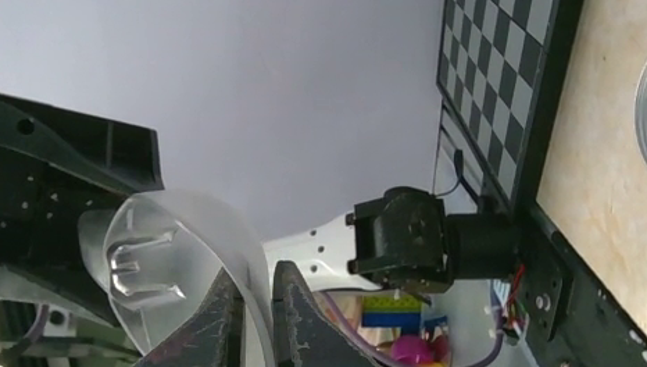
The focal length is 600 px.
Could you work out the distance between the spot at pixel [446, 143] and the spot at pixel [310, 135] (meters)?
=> 0.185 meters
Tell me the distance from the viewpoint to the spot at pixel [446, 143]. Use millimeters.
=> 826 millimeters
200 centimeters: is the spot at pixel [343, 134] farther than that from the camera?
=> no
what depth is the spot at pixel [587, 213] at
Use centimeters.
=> 45.6 centimeters
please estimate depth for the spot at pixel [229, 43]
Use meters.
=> 0.772 meters
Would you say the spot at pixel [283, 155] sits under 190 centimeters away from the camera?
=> yes
